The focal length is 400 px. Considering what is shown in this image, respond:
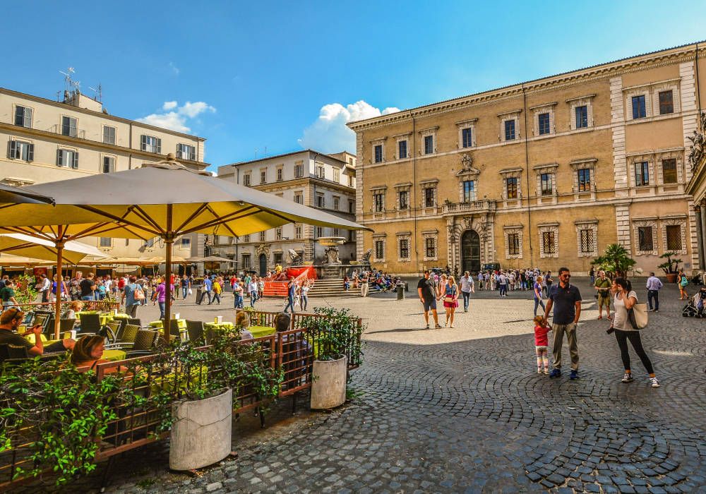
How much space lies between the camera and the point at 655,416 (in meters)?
4.86

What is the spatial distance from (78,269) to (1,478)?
35.6 meters

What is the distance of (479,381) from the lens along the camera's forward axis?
6.47 m

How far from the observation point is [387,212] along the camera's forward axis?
1607 inches

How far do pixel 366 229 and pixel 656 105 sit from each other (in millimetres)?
34111

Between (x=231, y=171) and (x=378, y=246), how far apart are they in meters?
26.7

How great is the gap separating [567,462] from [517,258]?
3252 centimetres

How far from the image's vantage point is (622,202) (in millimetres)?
30234

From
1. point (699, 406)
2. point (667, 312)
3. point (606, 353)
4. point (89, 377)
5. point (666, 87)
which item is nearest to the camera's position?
point (89, 377)

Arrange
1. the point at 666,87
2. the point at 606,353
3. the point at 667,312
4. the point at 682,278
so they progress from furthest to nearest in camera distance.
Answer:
the point at 666,87, the point at 682,278, the point at 667,312, the point at 606,353

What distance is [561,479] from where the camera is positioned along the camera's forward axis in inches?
139

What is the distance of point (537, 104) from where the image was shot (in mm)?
33969

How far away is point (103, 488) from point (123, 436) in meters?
0.40

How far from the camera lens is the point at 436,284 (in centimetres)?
2678

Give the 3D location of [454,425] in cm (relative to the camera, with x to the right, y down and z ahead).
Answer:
(120, 212, 470)

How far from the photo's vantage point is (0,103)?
32.6m

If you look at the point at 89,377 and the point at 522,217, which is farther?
the point at 522,217

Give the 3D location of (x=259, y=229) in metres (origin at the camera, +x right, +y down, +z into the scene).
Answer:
(-1.78, -0.33, 7.55)

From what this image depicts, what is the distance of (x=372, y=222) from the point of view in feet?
137

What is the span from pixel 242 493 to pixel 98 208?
3.83 m

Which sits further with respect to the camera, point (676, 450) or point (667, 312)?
point (667, 312)

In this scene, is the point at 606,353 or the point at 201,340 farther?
the point at 606,353

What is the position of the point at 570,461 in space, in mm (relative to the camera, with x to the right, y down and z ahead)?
(2094, 2067, 3832)
